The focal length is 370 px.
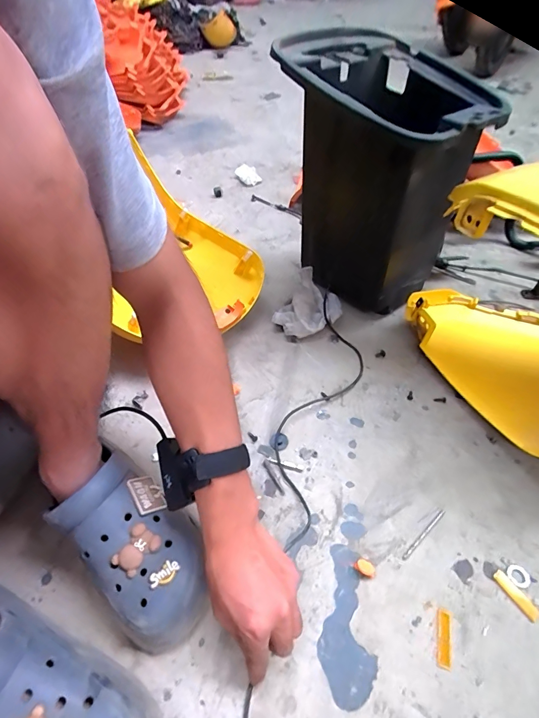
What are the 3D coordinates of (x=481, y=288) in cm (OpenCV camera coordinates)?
(40.7, -13.5, 71.4)

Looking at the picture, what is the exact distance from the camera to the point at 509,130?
1.19 metres

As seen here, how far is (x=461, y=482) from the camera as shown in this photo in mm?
474

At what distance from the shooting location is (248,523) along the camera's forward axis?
0.34m

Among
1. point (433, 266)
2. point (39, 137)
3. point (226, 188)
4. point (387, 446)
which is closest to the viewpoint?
point (39, 137)

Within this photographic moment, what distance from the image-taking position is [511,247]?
2.596 ft

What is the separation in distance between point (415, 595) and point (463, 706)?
0.09m

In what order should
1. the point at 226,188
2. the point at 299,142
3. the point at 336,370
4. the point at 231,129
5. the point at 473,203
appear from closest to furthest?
1. the point at 473,203
2. the point at 336,370
3. the point at 226,188
4. the point at 299,142
5. the point at 231,129

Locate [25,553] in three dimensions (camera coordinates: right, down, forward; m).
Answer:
(-0.272, 0.217, 0.415)

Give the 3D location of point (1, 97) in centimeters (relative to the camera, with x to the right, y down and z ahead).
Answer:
(-10.8, -10.6, 15.1)

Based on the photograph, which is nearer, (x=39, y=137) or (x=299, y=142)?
(x=39, y=137)

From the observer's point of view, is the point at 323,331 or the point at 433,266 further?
the point at 433,266

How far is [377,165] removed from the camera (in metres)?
0.48

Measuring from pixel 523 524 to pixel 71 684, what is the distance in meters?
0.48

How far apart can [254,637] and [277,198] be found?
2.943 feet

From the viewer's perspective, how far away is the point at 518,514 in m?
0.44

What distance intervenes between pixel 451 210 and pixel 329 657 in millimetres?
514

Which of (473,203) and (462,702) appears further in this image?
(473,203)

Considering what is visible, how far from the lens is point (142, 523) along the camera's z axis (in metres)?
0.38

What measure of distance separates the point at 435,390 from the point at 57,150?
1.769 ft

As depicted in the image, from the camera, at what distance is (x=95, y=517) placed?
0.37m

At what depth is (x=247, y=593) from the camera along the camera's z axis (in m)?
0.31

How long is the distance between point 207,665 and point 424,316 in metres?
0.51
